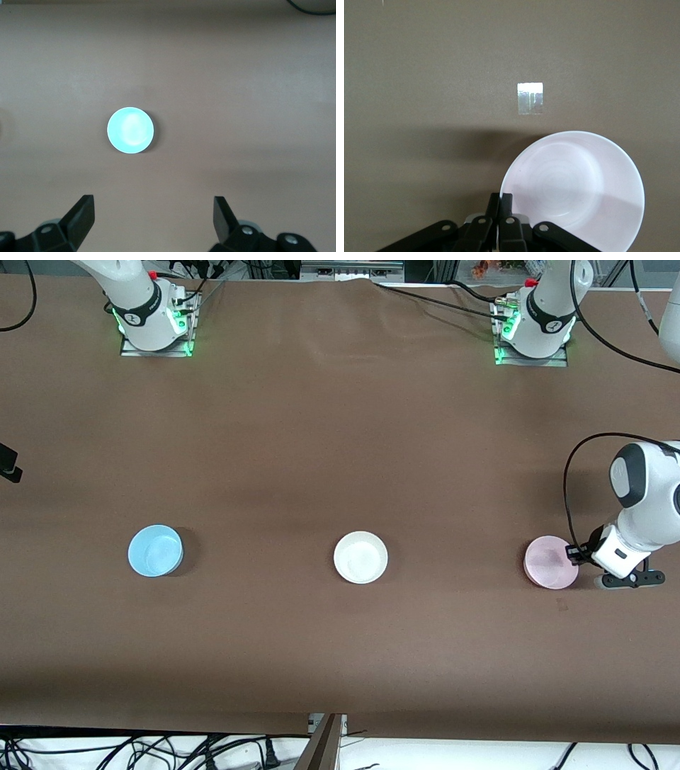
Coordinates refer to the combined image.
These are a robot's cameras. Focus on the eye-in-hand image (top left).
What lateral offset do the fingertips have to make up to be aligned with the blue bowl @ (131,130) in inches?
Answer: left 3.5
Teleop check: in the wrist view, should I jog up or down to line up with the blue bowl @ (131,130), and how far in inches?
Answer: up 0.2
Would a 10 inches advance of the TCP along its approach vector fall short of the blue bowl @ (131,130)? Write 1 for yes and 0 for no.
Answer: 1
